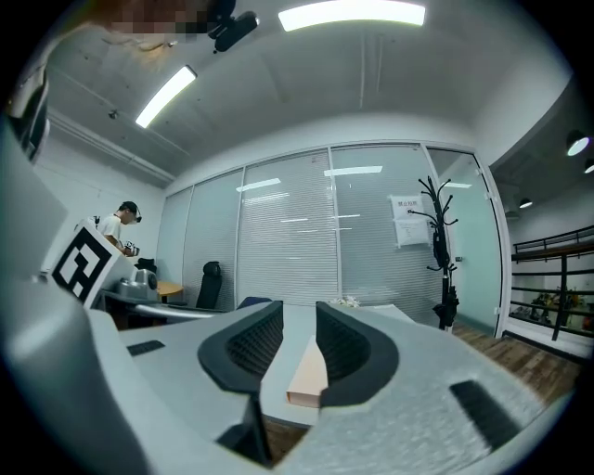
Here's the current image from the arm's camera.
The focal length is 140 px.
Depth to pixel column 186, row 271, please. In metres, please. A rough figure will do. Digits only.
Answer: 1.7
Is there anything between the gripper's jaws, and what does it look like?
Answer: Yes, a pale peach, block-like object with a tapered look is between the two black jaws.
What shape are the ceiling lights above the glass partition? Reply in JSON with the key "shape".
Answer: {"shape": "long rectangular bars"}
how far is pixel column 352, row 132 from the table at pixel column 298, row 337 in real life
In metres, please. A rough figure will do. Digits only.
Answer: 2.0
Taking 1 m as the threshold, is the table at pixel column 298, row 337 beyond it from the camera? Yes or no?
Answer: No
Please tell me the depth of pixel column 382, row 232 as seen from the camera. In metres, please. A rough figure will do. Digits only.
Answer: 1.1
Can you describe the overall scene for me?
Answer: This is a wide fisheye view of an indoor office-like space, with a gripper in the foreground. A long glass partition with blinds runs across the back, with a dark coat stand near its right end. On the left, a person in a dark cap and light top is looking down, and there is wood-look flooring on the right.
